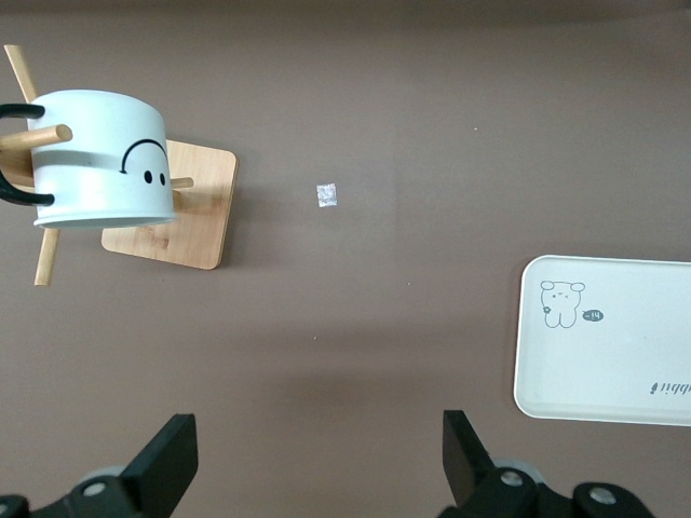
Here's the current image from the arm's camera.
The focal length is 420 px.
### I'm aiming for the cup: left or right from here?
left

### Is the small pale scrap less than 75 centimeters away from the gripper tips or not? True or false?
true

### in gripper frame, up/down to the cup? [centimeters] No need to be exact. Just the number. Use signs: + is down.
-11

